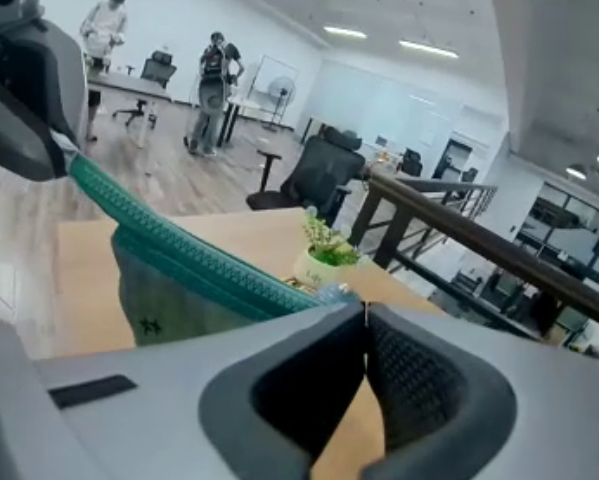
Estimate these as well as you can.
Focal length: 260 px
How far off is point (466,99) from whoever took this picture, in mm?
Estimated at 3878 mm.
